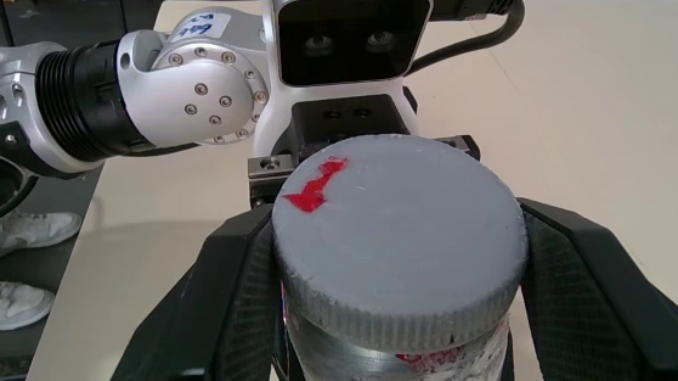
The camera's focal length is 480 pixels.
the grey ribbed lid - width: 4.4 cm
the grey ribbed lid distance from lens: 8.6 cm
